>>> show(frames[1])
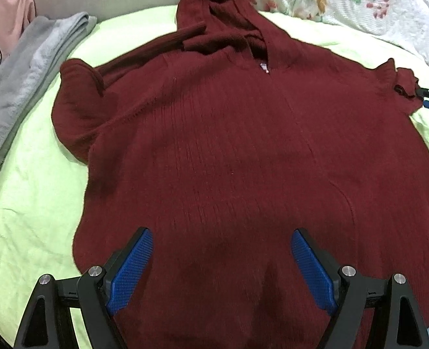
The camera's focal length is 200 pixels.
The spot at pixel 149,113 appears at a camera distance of 22 cm.
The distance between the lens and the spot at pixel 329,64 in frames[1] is 29 cm.
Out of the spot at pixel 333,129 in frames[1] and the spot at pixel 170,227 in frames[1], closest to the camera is the spot at pixel 170,227 in frames[1].
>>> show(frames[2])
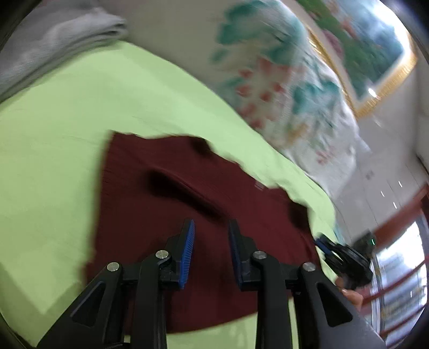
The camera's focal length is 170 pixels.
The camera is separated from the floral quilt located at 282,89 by 39 cm.
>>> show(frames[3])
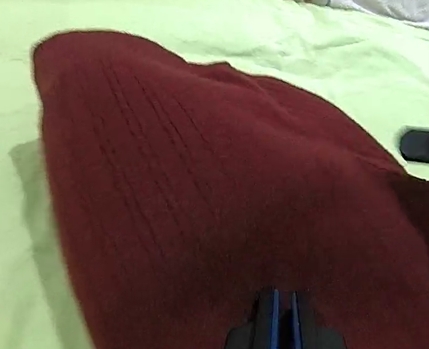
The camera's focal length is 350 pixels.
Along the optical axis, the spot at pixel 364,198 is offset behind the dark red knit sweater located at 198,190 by 3 cm.
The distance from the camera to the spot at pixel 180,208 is 13 cm.
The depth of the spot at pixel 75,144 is 15 cm.
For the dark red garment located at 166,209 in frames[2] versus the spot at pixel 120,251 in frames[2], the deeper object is the dark red garment located at 166,209 in frames[2].
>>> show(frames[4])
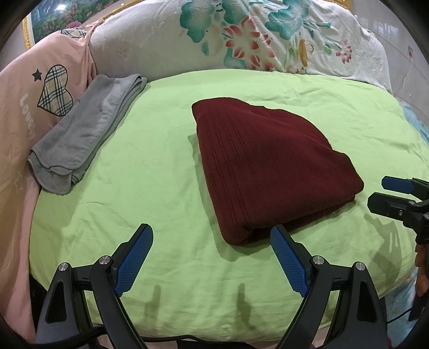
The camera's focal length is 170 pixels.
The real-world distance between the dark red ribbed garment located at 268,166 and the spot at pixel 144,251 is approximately 17 cm.
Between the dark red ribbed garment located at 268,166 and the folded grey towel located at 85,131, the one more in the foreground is the dark red ribbed garment.
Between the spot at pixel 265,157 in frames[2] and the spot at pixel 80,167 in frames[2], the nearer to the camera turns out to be the spot at pixel 80,167 in frames[2].
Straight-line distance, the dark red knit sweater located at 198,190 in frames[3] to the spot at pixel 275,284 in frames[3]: 4 cm.
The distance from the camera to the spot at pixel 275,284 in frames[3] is 12 cm.
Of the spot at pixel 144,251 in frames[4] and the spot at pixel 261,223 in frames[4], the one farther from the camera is the spot at pixel 261,223 in frames[4].
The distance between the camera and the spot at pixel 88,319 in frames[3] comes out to 12 cm.
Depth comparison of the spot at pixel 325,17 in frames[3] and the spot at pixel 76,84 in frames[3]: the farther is the spot at pixel 325,17 in frames[3].
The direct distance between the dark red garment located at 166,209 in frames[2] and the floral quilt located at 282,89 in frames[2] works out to 45 cm.
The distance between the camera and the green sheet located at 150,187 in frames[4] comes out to 27 cm.
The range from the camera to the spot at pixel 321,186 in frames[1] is 17 cm.
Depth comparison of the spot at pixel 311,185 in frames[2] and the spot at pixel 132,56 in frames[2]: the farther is the spot at pixel 311,185 in frames[2].
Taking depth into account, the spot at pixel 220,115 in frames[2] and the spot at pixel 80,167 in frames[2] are 33 cm apart.
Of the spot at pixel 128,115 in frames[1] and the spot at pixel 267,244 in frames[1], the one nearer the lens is the spot at pixel 267,244 in frames[1].
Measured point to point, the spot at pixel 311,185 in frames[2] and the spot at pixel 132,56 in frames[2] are 80 cm apart.
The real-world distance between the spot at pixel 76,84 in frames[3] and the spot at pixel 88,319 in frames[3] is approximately 11 cm.
